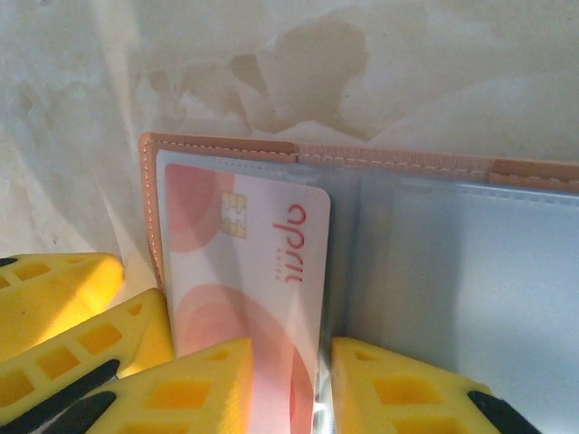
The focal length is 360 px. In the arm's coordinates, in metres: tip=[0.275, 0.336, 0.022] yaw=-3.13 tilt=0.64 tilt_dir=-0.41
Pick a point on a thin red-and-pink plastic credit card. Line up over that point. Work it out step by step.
Thin red-and-pink plastic credit card: pixel (244, 262)
Going straight down, the gripper lands at: (292, 355)
Offset right in the picture ≈ -0.013 m
Offset up in the picture ≈ 0.024 m
Picture right, in the arm's axes = (cos(yaw), sin(yaw)) = (cos(-3.13), sin(-3.13)) = (-1.000, -0.012)
Picture up, in the arm's axes = (-sin(yaw), cos(yaw)) = (0.012, -1.000)
Move = offset right · picture right + offset up · picture up = -0.013 · (-1.000, -0.012) + 0.024 · (0.012, -1.000) = (0.013, -0.024) m
Goal = tip + move = (0.275, 0.336) + (0.013, -0.024) = (0.288, 0.312) m
Distance to move = √(0.013² + (-0.024)²) = 0.027 m
Already lined up (within 0.02 m)? 0.027 ≥ 0.02, so no
